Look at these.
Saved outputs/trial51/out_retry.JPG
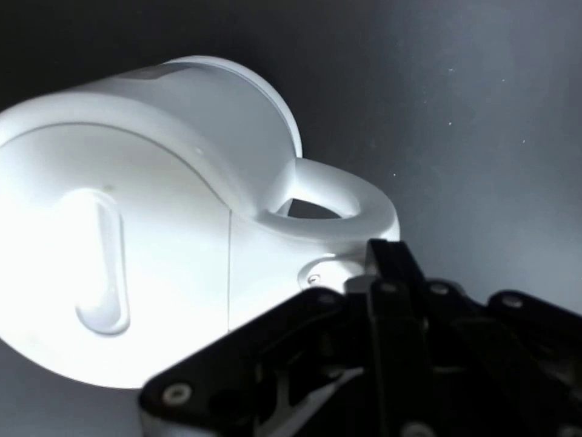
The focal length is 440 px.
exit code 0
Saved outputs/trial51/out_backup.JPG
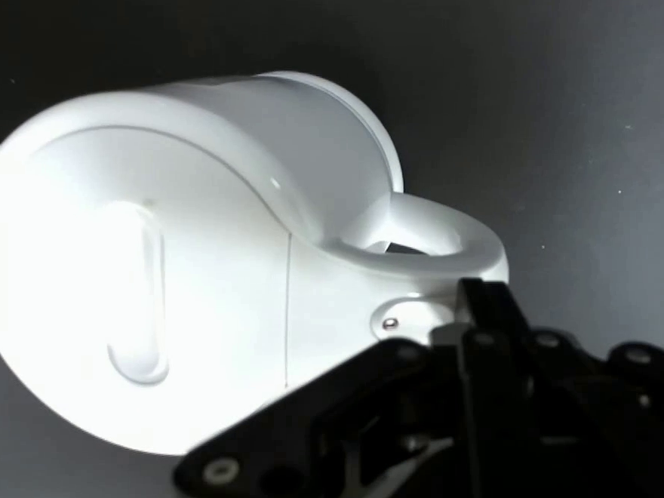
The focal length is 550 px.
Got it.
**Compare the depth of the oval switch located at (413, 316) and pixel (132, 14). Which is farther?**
pixel (132, 14)

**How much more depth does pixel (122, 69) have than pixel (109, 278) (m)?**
roughly 0.163 m

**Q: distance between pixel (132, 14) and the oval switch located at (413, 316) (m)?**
roughly 0.270 m

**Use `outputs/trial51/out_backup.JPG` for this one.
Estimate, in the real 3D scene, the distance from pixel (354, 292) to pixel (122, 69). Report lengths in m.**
roughly 0.253 m

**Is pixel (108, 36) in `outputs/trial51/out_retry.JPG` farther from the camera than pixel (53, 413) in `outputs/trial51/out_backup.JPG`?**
no

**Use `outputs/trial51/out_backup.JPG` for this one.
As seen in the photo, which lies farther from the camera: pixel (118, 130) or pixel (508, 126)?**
pixel (508, 126)

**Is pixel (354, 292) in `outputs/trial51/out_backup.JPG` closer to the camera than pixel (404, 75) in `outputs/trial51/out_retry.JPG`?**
yes

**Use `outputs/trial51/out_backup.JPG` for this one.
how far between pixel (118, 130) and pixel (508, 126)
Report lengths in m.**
roughly 0.219 m

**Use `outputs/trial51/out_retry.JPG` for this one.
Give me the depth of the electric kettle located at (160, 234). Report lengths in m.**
roughly 0.173 m

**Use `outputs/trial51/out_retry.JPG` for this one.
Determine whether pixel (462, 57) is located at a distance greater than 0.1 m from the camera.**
yes

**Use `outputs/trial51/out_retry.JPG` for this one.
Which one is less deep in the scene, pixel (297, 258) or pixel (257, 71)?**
pixel (297, 258)

